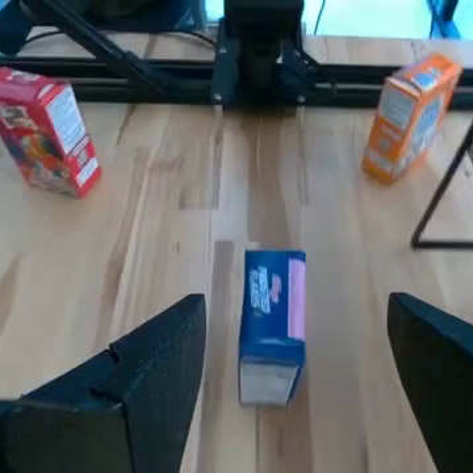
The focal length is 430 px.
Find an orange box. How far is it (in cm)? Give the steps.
Position in the image: (418, 90)
Edge pixels: (379, 179), (433, 55)
Size in the image = √((433 - 379)² + (179 - 55)²) = 135 px
Physical size ≈ 13.8 cm
Depth = focal length · physical size / size in the image = 430 · 13.8 / 135 = 44.0 cm
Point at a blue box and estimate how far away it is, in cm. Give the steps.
Position in the image: (272, 334)
Edge pixels: (241, 326), (304, 328)
Size in the image = √((304 - 241)² + (328 - 326)²) = 63 px
Physical size ≈ 3.8 cm
Depth = focal length · physical size / size in the image = 430 · 3.8 / 63 = 25.9 cm
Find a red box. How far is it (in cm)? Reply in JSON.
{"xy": [26, 100], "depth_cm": 37.6}
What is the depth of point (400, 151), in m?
0.452
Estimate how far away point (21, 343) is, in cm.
37.2
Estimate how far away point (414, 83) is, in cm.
40.1
